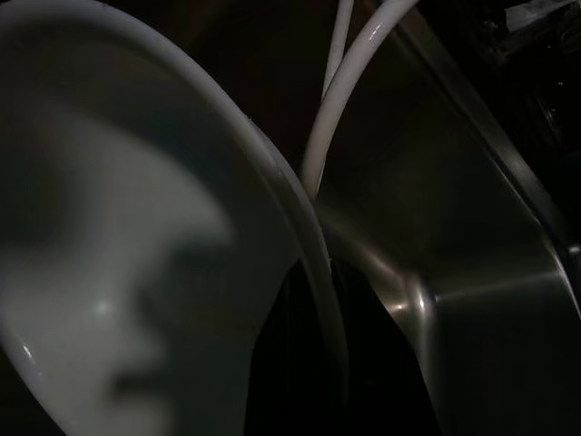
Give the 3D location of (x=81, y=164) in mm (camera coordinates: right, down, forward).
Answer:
(-66, -16, 118)

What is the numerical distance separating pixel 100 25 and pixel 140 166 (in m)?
0.050

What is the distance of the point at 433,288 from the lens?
0.478m

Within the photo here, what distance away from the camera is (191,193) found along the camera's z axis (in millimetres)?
116

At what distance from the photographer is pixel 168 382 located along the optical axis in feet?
0.452

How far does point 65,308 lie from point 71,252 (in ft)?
0.072

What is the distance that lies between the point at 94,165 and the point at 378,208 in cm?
34.7

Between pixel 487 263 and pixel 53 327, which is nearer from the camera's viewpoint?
pixel 53 327

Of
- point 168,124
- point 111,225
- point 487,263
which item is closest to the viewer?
point 168,124

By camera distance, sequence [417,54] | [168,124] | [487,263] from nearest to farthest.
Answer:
[168,124], [417,54], [487,263]

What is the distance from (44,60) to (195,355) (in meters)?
0.103

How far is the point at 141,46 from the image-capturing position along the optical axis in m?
0.073

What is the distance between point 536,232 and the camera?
384 millimetres

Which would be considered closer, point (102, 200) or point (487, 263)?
point (102, 200)

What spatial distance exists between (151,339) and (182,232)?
48 mm

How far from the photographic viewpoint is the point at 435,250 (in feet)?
1.469

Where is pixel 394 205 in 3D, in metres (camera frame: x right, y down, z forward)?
(0.119, -0.009, 0.414)

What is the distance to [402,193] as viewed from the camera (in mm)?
397

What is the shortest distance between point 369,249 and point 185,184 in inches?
14.85

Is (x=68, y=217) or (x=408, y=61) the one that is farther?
(x=408, y=61)

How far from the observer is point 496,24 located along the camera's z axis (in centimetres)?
32.4

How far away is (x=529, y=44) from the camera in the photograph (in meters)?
0.328

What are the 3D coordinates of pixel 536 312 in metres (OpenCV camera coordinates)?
(0.266, 0.106, 0.392)
